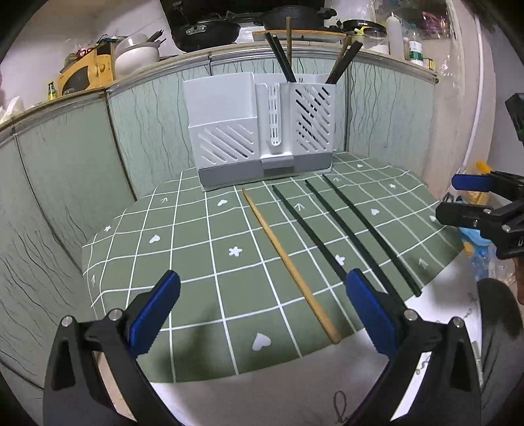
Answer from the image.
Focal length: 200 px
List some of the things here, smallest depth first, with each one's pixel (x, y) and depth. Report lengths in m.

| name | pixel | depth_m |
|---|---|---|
| green checkered placemat | [238, 309] | 0.158 |
| black chopstick | [397, 263] | 0.178 |
| black chopstick | [337, 267] | 0.183 |
| black chopstick | [368, 258] | 0.187 |
| black chopstick | [284, 65] | 0.222 |
| black chopstick | [339, 67] | 0.233 |
| white plastic utensil holder | [243, 127] | 0.278 |

